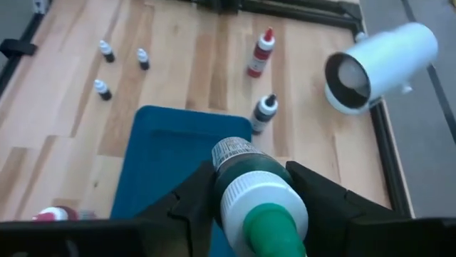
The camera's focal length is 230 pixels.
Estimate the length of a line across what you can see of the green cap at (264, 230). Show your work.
True size: about 1.5 cm
Edge pixels: (244, 230), (296, 230)
Size in the image = 296 - 244 = 52 px
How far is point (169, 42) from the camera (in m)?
0.513
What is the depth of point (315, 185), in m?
0.078
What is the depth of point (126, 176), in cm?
32.2
